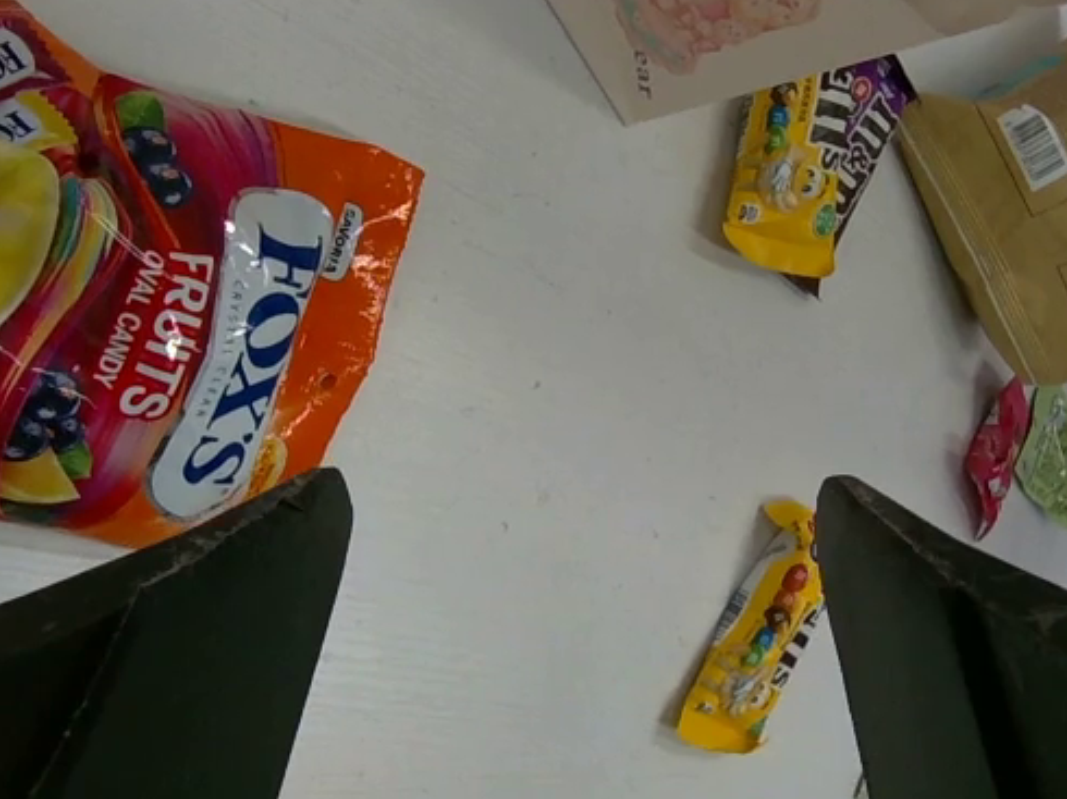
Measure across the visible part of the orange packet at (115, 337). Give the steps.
Actual size: about 11.5 cm
Opposite edges: (73, 529), (168, 95)
Apparent size = sqrt((168 - 73)^2 + (529 - 95)^2) = 444 px
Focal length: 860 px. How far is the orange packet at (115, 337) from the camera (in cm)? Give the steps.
Depth = focal length * actual size / apparent size = 860 * 11.5 / 444 = 22.3 cm
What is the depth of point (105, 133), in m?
0.208
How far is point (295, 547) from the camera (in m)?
0.128
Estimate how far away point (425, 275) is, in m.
0.297
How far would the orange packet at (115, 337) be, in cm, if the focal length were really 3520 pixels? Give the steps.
Depth = focal length * actual size / apparent size = 3520 * 11.5 / 444 = 91.2 cm
